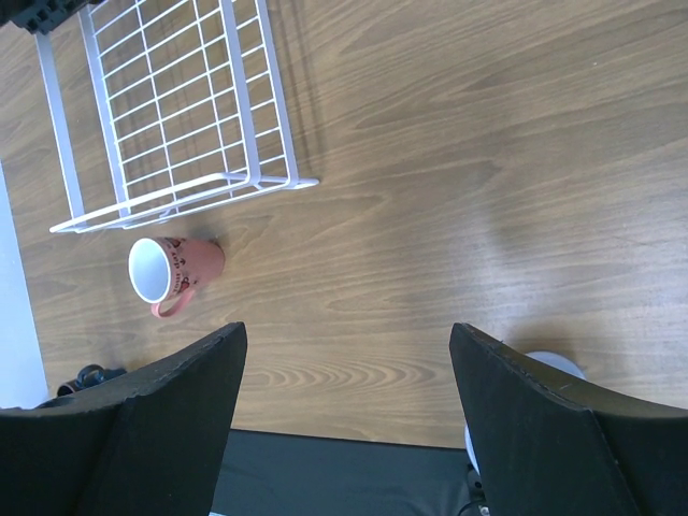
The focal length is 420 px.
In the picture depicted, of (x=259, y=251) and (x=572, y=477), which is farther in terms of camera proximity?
(x=259, y=251)

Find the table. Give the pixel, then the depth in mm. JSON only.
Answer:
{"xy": [346, 334], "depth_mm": 435}

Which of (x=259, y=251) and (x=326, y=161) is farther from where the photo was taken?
(x=259, y=251)

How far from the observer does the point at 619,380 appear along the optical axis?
1.060 feet

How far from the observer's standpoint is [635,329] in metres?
0.313

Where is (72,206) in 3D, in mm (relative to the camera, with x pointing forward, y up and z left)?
(450, 71, 307)

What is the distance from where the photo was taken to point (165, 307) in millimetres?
549

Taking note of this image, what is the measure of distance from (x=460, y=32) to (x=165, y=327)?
49.8 cm

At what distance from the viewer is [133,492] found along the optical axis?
78mm

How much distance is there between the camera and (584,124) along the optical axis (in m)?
0.309

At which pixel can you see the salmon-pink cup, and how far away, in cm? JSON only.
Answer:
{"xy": [172, 269], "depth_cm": 42.4}

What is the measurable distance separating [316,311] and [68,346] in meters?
0.515

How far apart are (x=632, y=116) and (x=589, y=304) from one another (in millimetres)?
141

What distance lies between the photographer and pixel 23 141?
2.236 feet

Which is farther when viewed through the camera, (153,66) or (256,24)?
(153,66)

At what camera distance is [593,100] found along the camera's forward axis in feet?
0.999

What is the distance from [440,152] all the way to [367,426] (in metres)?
0.282

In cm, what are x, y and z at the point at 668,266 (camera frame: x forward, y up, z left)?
(29.8, 0.5, -22.5)

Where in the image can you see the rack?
(185, 202)

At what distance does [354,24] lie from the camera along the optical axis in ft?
1.254
